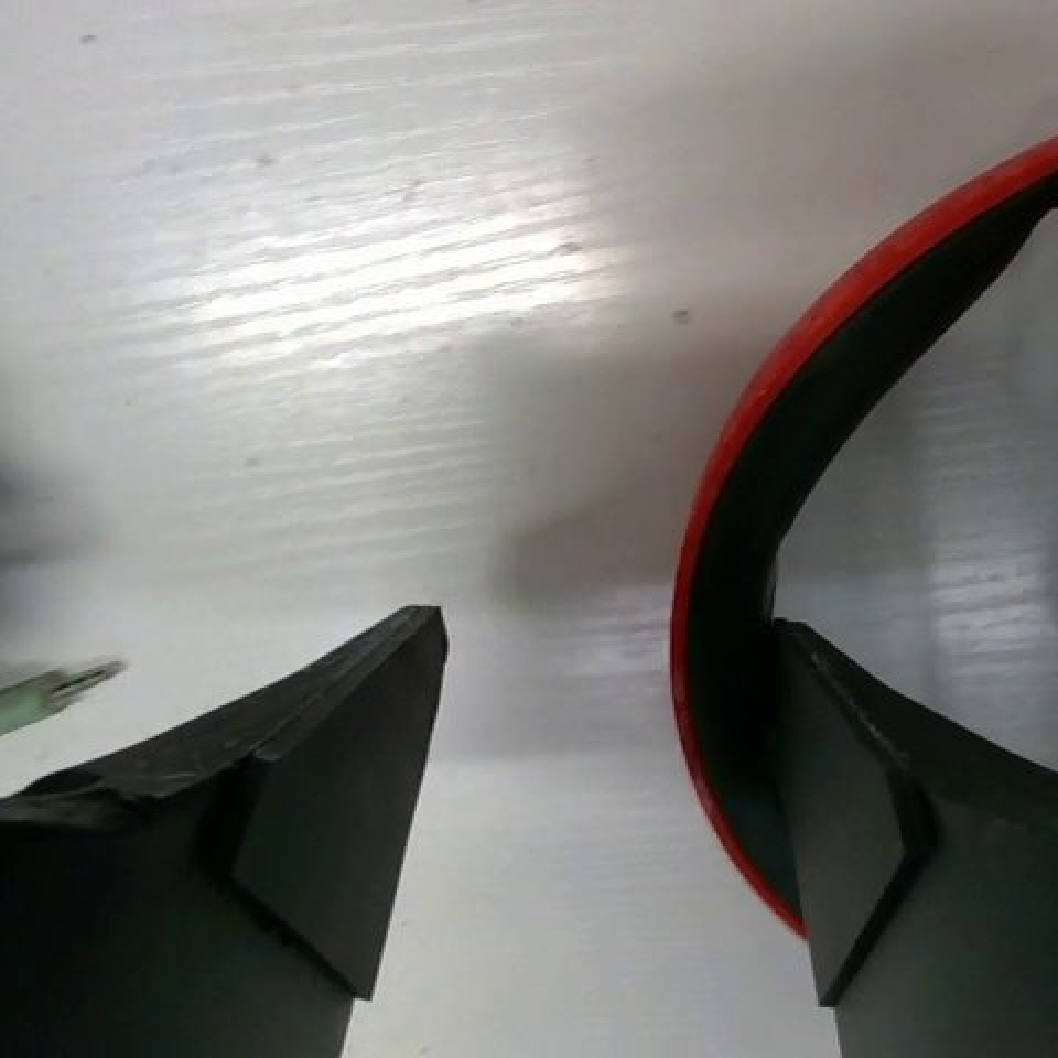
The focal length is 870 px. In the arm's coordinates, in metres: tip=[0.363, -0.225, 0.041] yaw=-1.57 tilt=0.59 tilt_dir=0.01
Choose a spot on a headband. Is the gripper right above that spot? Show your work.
Headband: at (728, 532)
Where the gripper would land: (606, 581)
Error right in the picture ≈ 0.021 m
Error up in the picture ≈ 0.020 m
Picture right, in the arm's axes = (cos(yaw), sin(yaw)) = (cos(-1.57), sin(-1.57)) = (0.001, -1.000)
Picture up, in the arm's axes = (-sin(yaw), cos(yaw)) = (1.000, 0.001)
Move = error right × picture right + error up × picture up = 0.021 × (0.001, -1.000) + 0.020 × (1.000, 0.001) = (0.020, -0.021) m
New position = tip + move = (0.363, -0.225) + (0.020, -0.021) = (0.383, -0.246) m
Length of the move = √(0.020² + (-0.021)²) = 0.029 m
Lined up (within 0.02 m)? 0.029 ≥ 0.02, so no
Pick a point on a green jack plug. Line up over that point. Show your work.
Green jack plug: at (29, 702)
Where the gripper would land: (606, 581)
Error right in the picture ≈ -0.123 m
Error up in the picture ≈ -0.028 m
Picture right, in the arm's axes = (cos(yaw), sin(yaw)) = (cos(-1.57), sin(-1.57)) = (0.001, -1.000)
Picture up, in the arm's axes = (-sin(yaw), cos(yaw)) = (1.000, 0.001)
Move = error right × picture right + error up × picture up = -0.123 × (0.001, -1.000) + (-0.028) × (1.000, 0.001) = (-0.028, 0.123) m
New position = tip + move = (0.363, -0.225) + (-0.028, 0.123) = (0.335, -0.102) m
Length of the move = √((-0.028)² + 0.123²) = 0.126 m
Lined up before the move (within 0.02 m)? 0.126 ≥ 0.02, so no
